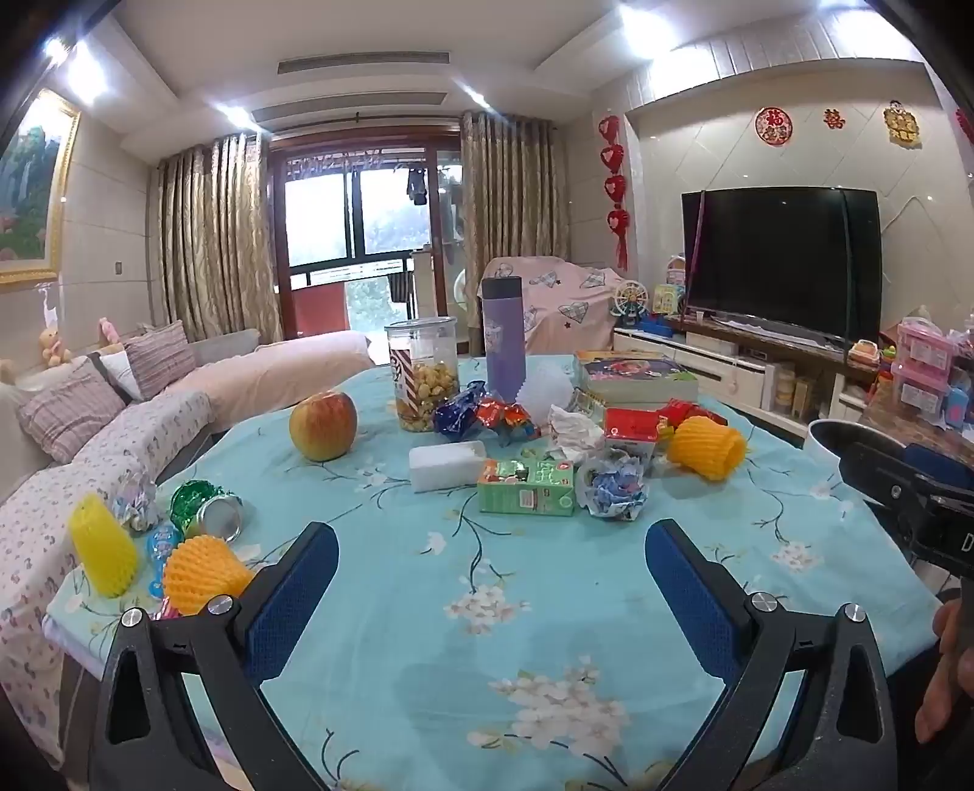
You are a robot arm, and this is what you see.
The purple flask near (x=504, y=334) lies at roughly 20.9 in from the camera.
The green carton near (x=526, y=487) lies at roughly 12.4 in from the camera.
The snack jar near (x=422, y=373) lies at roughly 18.3 in from the camera.
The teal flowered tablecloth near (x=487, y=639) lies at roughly 7.9 in from the camera.
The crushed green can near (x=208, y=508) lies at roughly 10.7 in from the camera.
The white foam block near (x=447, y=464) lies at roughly 14.2 in from the camera.
